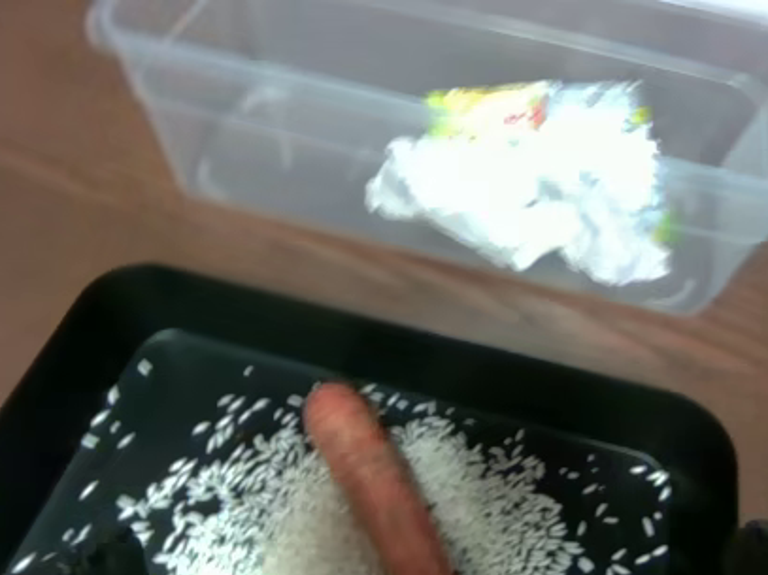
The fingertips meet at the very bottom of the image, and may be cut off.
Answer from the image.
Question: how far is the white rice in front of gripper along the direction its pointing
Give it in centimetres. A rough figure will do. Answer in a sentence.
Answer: Counting only the direction the gripper points, the white rice is ahead of the jaw tips by 10 cm.

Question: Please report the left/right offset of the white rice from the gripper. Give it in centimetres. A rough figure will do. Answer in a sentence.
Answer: The left/right gap between the gripper fingers and the white rice measures 6 cm left.

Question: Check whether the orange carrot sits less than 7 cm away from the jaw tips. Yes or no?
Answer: no

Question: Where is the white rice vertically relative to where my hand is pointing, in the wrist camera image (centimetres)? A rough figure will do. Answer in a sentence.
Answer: Aligning the fingers with the white rice, as seen in the wrist camera, takes a vertical move of 11 cm down.

